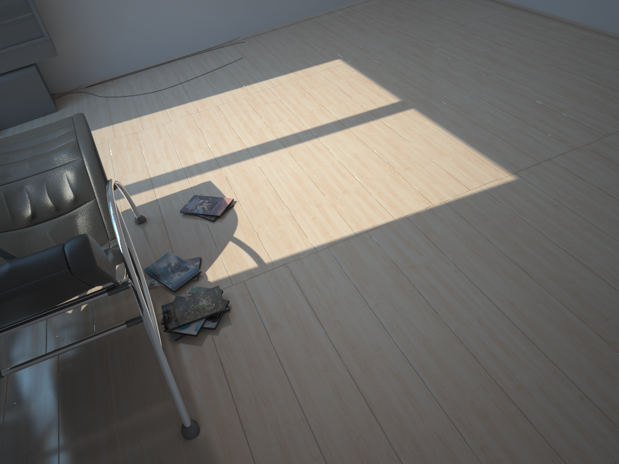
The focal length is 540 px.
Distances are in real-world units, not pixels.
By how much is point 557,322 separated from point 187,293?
5.89 feet

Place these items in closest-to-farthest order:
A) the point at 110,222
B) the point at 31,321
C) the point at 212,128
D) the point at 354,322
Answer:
the point at 31,321
the point at 354,322
the point at 110,222
the point at 212,128

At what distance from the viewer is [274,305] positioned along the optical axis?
107 inches

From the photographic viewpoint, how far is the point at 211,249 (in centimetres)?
318

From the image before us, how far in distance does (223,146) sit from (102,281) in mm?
2432

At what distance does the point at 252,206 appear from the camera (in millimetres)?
3459

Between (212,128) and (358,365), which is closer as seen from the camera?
(358,365)

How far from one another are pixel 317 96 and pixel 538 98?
176 centimetres

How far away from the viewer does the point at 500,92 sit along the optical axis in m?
4.07

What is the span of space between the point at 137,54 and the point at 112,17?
442 mm

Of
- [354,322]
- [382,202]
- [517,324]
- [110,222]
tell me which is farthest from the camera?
[382,202]

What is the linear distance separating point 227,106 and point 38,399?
118 inches

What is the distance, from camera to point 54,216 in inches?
111

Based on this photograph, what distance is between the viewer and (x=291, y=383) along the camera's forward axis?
233 centimetres

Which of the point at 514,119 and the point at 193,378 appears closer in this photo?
the point at 193,378

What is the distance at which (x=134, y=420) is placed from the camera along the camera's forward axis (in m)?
2.32

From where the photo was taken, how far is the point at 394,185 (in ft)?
11.0

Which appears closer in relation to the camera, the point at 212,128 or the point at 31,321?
the point at 31,321

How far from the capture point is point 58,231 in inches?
110

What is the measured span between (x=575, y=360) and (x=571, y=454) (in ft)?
1.36

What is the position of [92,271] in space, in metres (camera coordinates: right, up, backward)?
(-0.70, -0.13, -1.73)

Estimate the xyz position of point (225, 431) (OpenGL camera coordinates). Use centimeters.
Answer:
(-34, -82, -220)

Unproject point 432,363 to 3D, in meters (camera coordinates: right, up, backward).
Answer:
(0.52, -0.56, -2.28)
